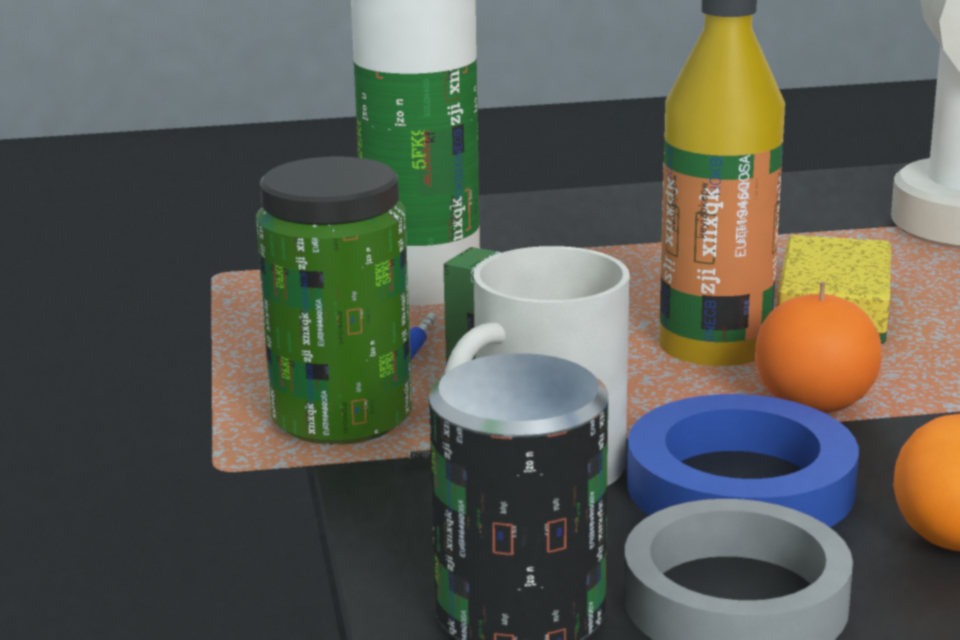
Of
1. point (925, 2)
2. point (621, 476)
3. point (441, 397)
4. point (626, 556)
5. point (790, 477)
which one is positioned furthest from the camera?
point (925, 2)

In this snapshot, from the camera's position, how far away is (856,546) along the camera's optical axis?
78.4cm

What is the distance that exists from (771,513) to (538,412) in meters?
0.15

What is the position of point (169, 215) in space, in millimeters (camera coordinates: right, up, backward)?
(-687, 231, -3728)

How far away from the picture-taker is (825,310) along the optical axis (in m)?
0.89

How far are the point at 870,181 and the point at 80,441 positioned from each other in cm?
173.6

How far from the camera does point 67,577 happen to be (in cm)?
232.5

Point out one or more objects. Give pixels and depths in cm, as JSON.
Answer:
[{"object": "jar", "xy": [335, 299], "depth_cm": 85.0}]

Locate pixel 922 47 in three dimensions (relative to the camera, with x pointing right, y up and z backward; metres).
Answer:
(1.223, 0.753, -4.653)

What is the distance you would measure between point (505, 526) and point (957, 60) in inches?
22.65

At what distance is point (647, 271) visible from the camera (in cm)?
111.4

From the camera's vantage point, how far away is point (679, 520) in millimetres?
762

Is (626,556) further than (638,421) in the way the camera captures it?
No

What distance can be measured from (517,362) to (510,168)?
331.0cm

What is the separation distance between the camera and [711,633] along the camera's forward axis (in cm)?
69.5

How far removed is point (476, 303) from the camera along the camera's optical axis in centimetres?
82.2

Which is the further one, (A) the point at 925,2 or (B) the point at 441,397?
(A) the point at 925,2

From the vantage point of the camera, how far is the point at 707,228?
3.090 feet
